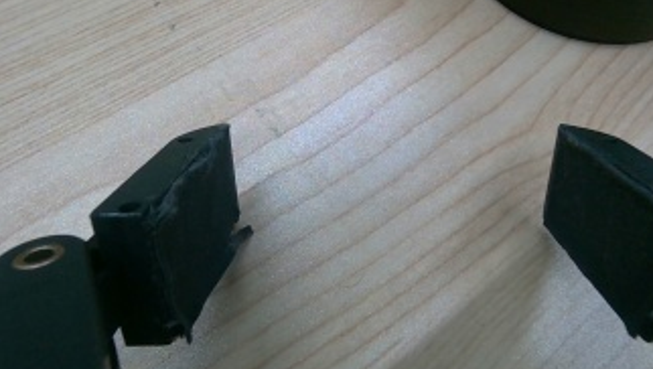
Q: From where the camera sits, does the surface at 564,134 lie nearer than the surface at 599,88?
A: Yes.
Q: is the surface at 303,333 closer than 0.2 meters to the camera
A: Yes.
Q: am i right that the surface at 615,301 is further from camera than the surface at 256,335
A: No.
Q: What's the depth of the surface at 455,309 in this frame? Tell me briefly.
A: About 0.094 meters from the camera.
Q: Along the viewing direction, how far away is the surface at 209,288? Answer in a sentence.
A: The depth is 0.079 meters.
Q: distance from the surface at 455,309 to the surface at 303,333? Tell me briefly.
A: Around 0.033 meters, point to point.
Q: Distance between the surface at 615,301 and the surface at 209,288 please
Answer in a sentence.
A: It comes to 0.069 meters.
